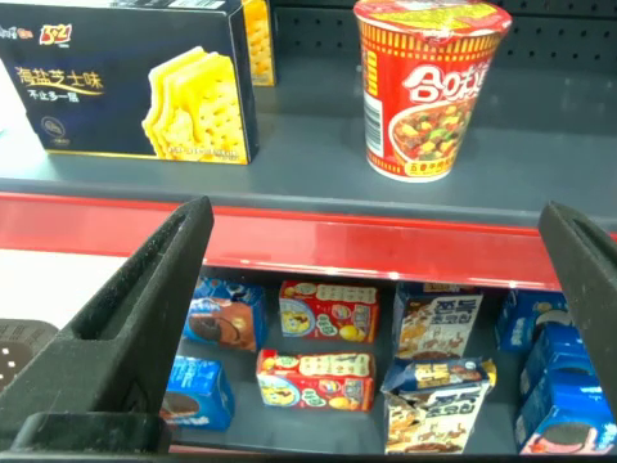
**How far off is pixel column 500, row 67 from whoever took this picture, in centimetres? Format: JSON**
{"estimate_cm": 45}

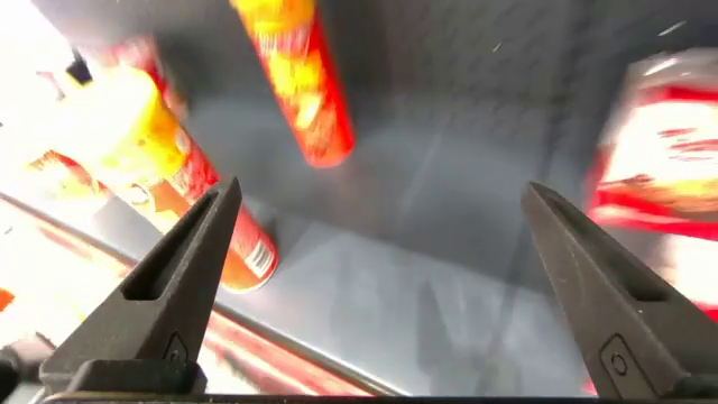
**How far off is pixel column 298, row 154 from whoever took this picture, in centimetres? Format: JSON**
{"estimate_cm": 50}

